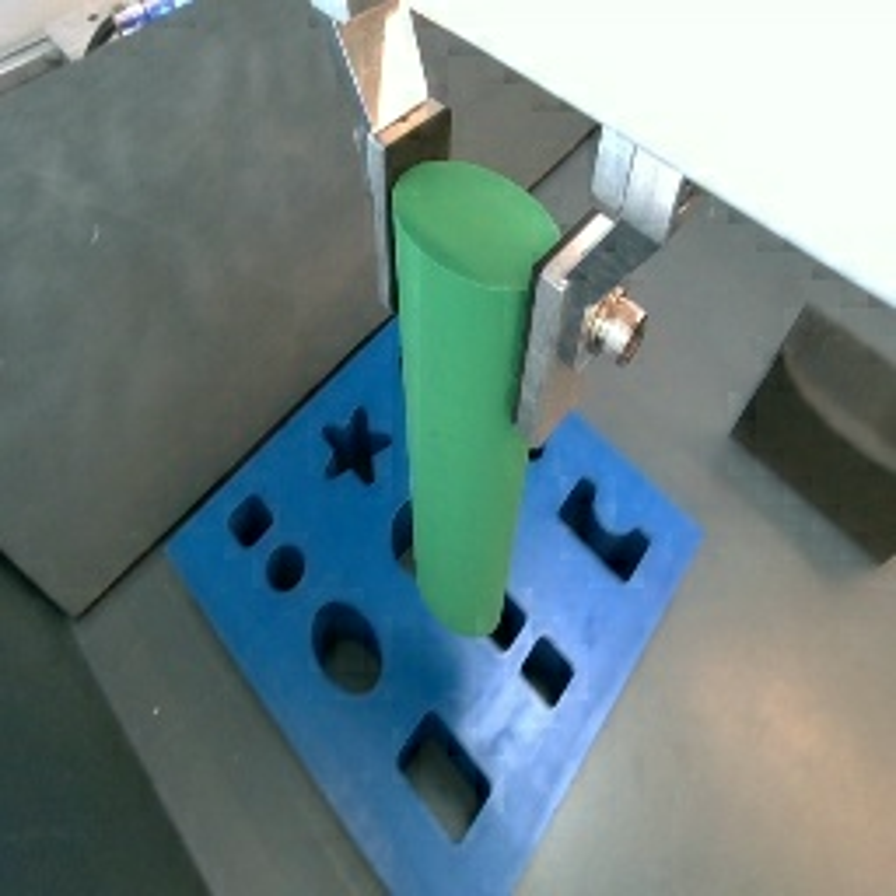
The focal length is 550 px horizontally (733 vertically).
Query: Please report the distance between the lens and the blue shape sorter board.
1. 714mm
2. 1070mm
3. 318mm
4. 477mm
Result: 3
